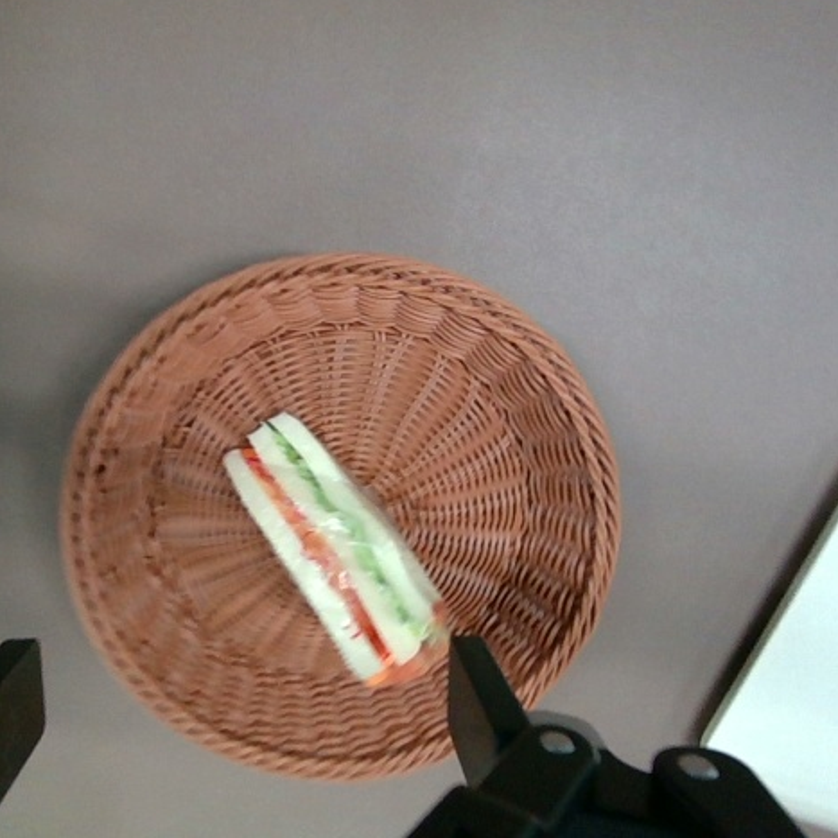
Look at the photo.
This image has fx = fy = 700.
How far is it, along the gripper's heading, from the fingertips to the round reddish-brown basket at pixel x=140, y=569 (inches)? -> 8.8
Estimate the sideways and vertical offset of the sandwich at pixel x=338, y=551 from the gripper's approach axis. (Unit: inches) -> 0.6 to the right, 1.7 down
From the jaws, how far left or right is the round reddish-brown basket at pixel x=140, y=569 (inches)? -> 3.8 to the left
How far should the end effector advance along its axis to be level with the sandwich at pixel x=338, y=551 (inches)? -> 6.8
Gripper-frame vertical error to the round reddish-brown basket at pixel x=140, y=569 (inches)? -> 2.9 down
